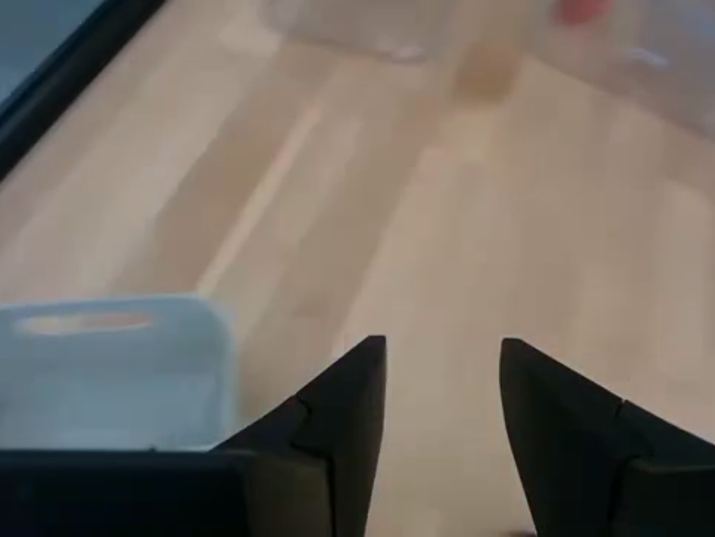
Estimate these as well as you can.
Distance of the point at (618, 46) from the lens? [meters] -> 0.430m.
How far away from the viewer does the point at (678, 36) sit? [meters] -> Its depth is about 0.446m.
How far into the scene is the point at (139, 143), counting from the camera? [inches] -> Estimated at 13.7in.
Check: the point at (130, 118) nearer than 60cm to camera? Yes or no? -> yes
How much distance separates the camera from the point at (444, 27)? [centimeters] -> Estimated at 42.4cm.
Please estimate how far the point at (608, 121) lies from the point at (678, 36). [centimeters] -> They're about 15.2cm apart.
